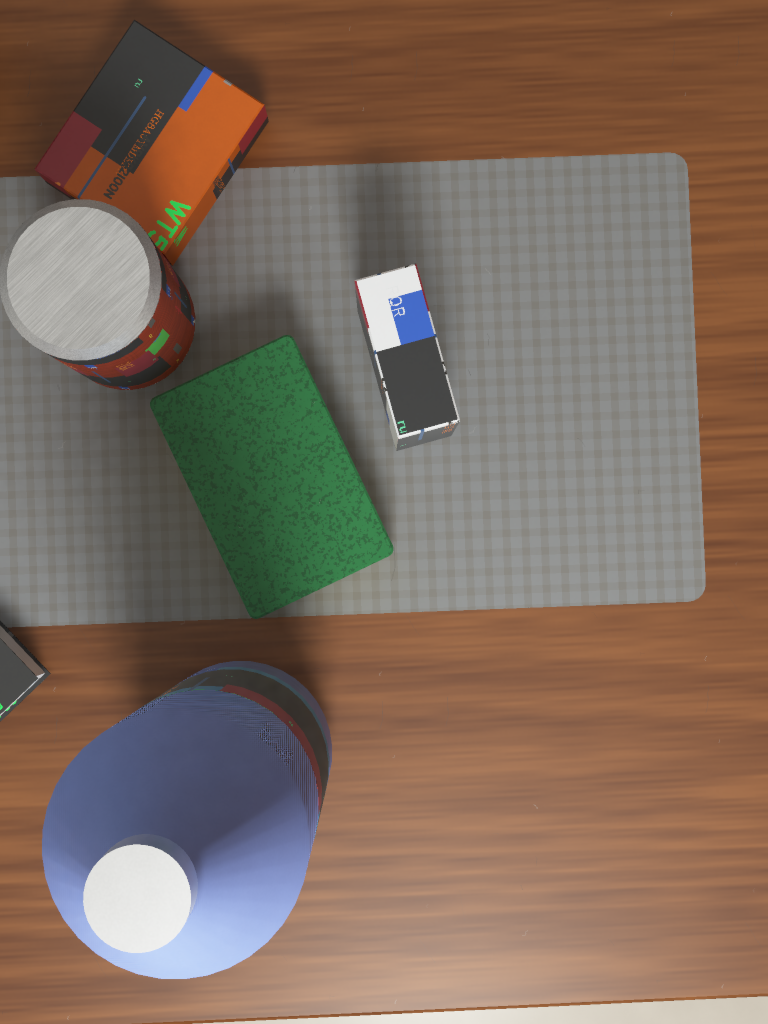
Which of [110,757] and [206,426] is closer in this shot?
[110,757]

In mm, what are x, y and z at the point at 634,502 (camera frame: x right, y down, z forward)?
(121, -5, 739)

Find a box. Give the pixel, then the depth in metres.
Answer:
(154,138), 0.714 metres

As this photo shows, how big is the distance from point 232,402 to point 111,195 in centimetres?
11.4

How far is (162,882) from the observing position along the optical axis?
42.6cm

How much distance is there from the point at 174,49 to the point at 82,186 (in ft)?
0.253

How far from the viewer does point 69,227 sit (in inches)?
24.41

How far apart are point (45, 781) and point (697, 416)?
0.360m

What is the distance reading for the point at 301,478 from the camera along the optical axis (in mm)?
700

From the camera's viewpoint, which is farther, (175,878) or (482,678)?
(482,678)

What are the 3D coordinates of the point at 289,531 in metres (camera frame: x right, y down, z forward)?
(-0.043, 0.009, 0.699)

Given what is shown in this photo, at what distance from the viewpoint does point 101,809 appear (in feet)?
1.538

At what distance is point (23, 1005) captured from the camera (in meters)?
0.733

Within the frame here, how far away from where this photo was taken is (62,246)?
24.40 inches

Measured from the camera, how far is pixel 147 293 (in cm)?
61.9

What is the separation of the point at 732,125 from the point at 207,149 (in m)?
0.254

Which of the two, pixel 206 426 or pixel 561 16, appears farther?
pixel 561 16

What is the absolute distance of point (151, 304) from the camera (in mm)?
622
